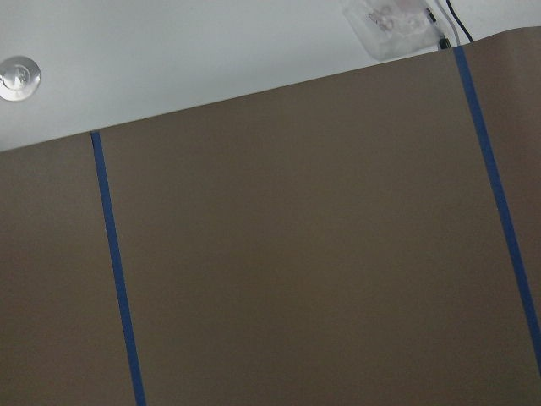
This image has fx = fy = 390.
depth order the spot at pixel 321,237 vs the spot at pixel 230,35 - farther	The spot at pixel 230,35
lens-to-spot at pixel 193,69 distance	53.2 centimetres
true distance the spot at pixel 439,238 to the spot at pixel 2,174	46.9 centimetres
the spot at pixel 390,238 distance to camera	40.5 centimetres
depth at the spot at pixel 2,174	42.3 centimetres
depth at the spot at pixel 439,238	40.4 centimetres
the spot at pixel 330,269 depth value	40.5 centimetres
